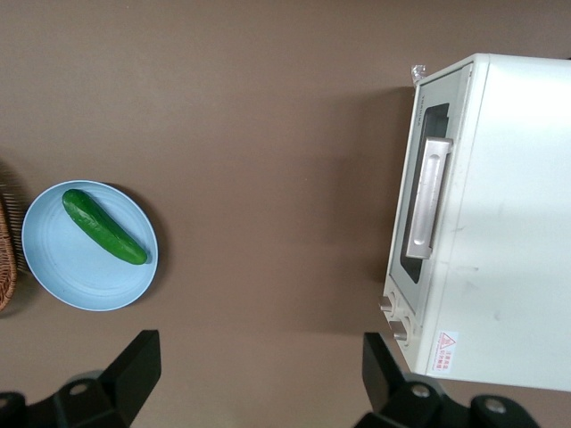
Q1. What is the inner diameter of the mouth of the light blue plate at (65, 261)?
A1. around 0.212 m

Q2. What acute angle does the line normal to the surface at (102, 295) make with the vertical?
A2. around 24°

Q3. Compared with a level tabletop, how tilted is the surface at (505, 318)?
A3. around 2°

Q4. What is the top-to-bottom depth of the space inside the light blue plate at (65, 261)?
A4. around 0.018 m

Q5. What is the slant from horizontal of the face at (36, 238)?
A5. around 28°

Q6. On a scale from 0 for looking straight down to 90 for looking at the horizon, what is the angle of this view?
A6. around 13°

